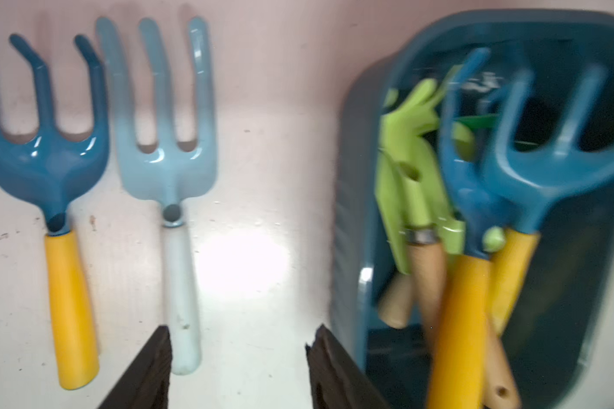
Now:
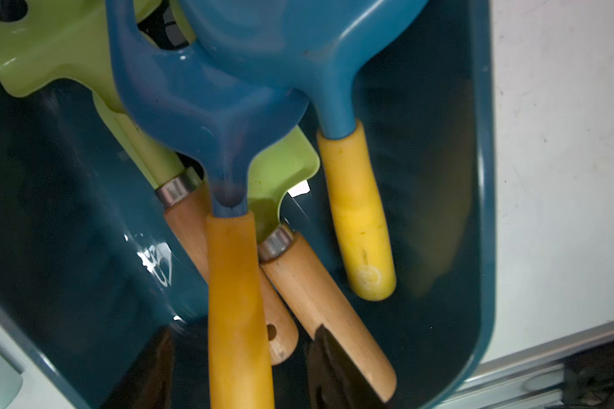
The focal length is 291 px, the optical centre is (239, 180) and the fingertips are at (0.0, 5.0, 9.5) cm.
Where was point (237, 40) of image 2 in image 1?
[512, 173]
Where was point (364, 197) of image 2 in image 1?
[519, 270]
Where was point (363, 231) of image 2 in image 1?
[508, 292]
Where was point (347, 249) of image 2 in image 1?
[490, 302]
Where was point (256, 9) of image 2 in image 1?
[527, 161]
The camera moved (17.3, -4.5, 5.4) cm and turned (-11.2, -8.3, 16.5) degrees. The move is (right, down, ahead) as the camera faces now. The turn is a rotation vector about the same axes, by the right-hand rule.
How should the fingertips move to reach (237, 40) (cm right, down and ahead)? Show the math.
Same point in image 1: (512, 173)
Lens distortion: small
Without the rotation = (512, 173) rotated by (11.2, 8.3, -16.5) degrees = (598, 5)
Shift in x = 598 - 237 = 361 px
Pixels from centre = 598 - 239 = 359 px
Depth = (focal length * move right - pixels from centre * move ahead) / shift = (291 * 17.3 - 359 * 5.4) / 361 = (5034.3 - 1938.6) / 361 = 3095.7 / 361 = 8.6 cm
Right of the camera ≈ -0.1 cm
Down from the camera ≈ -3.9 cm
Offset = (right, down, depth) - fingertips = (-0.1, -3.9, 8.6) - (0.0, 5.0, 9.5) = (-0.1, -8.9, -0.9) cm
Between the fingers? no
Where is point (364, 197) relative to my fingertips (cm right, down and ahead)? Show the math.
Same point in image 1: (519, 270)
Lens distortion: small
Without the rotation = (519, 270) rotated by (11.2, 8.3, -16.5) degrees = (617, 120)
Shift in x = 617 - 364 = 253 px
Pixels from centre = 617 - 239 = 378 px
Depth = (focal length * move right - pixels from centre * move ahead) / shift = (291 * 17.3 - 378 * 5.4) / 253 = (5034.3 - 2041.2) / 253 = 2993.1 / 253 = 11.8 cm
Right of the camera = (x - centre x) * depth / focal length = (364 - 239) * 11.8 / 291 = 5.1 cm
Down from the camera = (y - centre y) * depth / focal length = (197 - 180) * 11.8 / 291 = 0.7 cm
Offset = (right, down, depth) - fingertips = (5.1, 0.7, 11.8) - (0.0, 5.0, 9.5) = (5.1, -4.3, 2.3) cm
Between the fingers? no
